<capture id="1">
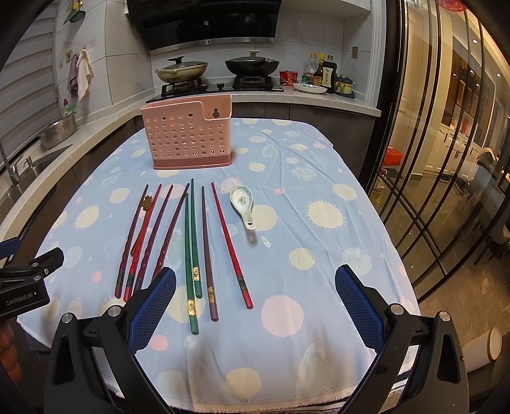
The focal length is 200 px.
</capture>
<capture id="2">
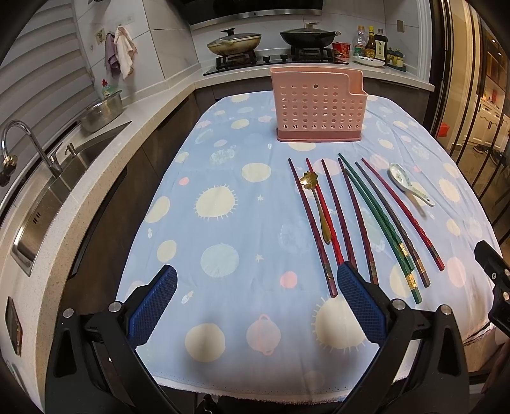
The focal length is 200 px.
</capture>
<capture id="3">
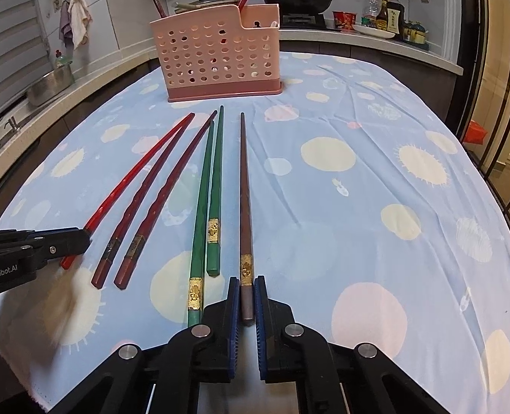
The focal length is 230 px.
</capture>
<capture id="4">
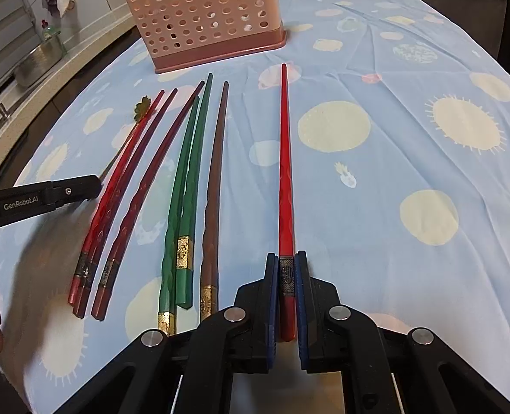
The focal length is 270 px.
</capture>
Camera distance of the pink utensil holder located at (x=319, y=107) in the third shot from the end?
31.6 cm
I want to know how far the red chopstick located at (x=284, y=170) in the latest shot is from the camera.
16.3 cm
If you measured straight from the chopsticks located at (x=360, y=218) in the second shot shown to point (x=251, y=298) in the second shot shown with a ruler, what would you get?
17.4 cm
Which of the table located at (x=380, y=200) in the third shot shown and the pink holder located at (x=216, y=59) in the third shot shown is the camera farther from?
The pink holder
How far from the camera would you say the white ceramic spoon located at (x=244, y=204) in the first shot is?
32.0 cm
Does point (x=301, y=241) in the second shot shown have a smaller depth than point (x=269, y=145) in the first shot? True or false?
True
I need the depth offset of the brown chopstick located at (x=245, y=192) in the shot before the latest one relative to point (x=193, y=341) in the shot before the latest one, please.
11.2 cm
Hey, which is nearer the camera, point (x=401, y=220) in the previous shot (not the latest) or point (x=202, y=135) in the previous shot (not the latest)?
Point (x=401, y=220) in the previous shot (not the latest)
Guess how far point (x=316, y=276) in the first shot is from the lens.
22.9 cm
